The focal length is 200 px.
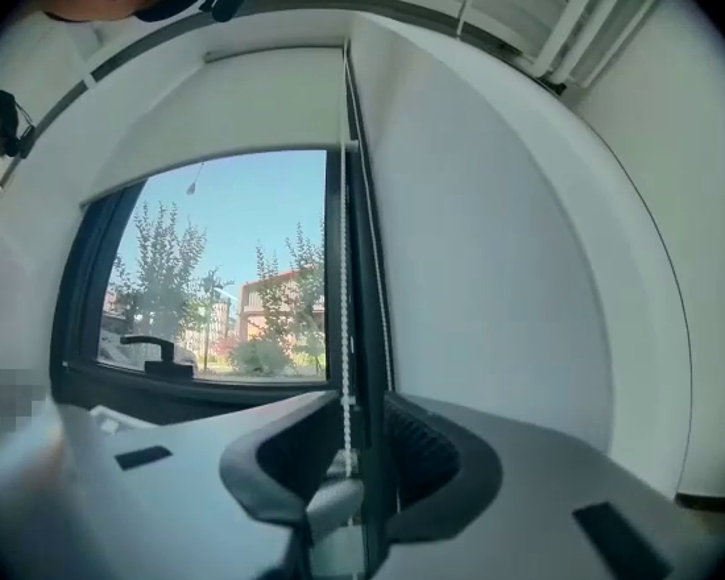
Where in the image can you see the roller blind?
(235, 114)

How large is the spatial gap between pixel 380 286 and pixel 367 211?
12.8 centimetres

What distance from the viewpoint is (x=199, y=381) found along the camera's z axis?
24.8 centimetres

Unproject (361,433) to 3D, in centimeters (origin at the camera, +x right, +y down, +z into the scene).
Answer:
(-0.1, 21.2, 25.6)

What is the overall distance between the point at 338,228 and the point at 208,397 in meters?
0.34

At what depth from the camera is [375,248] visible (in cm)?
29.0

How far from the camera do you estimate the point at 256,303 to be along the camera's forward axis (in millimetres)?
336

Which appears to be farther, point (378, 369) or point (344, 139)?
point (344, 139)

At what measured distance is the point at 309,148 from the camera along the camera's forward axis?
32.8cm

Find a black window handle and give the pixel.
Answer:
(168,369)

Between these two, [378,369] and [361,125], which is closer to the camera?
[378,369]

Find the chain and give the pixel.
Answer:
[344,318]

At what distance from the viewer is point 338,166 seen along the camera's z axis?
1.255ft

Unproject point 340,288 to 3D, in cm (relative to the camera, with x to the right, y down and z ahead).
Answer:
(-3.3, -0.3, 30.3)

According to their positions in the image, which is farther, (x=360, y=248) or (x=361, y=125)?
(x=361, y=125)

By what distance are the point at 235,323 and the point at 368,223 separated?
28.9 cm

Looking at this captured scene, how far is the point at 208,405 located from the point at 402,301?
32.1 cm

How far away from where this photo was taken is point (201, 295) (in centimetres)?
32.2

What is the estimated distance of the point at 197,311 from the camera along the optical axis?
0.31 m

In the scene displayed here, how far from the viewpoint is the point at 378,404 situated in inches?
8.85
